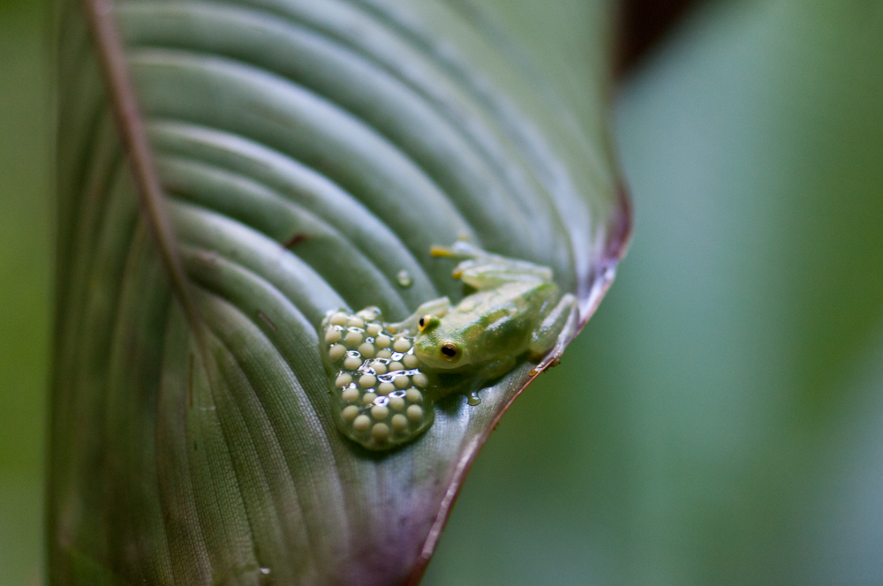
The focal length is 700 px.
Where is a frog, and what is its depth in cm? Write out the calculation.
Location: (490, 320)
Edges: (414, 350), (571, 294)
Apparent span = √((571 − 414)² + (350 − 294)²) = 167 px
Actual span ≈ 2.1 cm
Depth = focal length × actual span ÷ apparent span = 700 × 2.1 ÷ 167 = 8.8 cm
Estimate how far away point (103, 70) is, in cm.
10.6
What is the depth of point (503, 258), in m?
0.095
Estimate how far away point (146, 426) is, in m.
0.083
